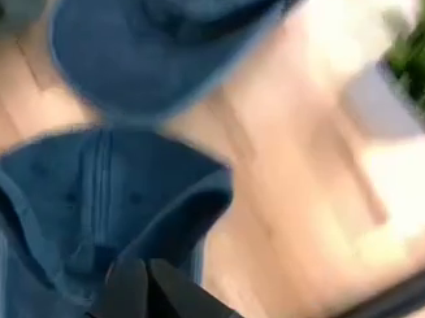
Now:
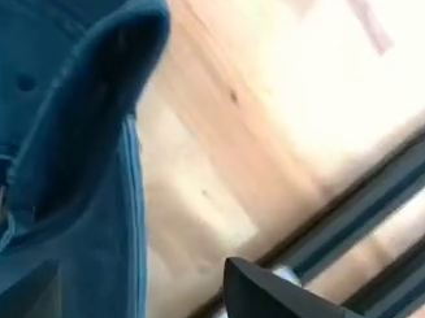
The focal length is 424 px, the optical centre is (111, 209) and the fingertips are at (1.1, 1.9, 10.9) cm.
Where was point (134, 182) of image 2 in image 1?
[197, 276]
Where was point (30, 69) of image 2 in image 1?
[140, 190]
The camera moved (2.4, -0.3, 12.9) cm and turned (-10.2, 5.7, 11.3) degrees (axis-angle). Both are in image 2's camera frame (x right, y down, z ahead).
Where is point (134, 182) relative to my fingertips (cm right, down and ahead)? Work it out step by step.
Match in image 1: (197, 276)
Lens distortion: small
Corrected for the turn = (197, 276) rotated by (10.2, -5.7, -11.3) degrees = (157, 186)
Disparity in x = 157 - 134 = 23 px
Pixels from centre = 157 - 111 = 46 px
Depth = (focal length * move right - pixels from centre * move ahead) / disparity = (424 * 2.4 - 46 * 12.9) / 23 = (1017.6 - 593.4) / 23 = 424.2 / 23 = 18.4 cm
Right of the camera = (x - centre x) * depth / focal length = (134 - 111) * 18.4 / 424 = 1.0 cm
Down from the camera = (y - centre y) * depth / focal length = (182 - 209) * 18.4 / 424 = -1.2 cm
From the fingertips = (right, down, depth) - fingertips = (1.0, -1.2, 18.4) - (1.1, 1.9, 10.9) = (-0.1, -3.1, 7.5) cm
If I closed now, would that point be between the fingertips? no
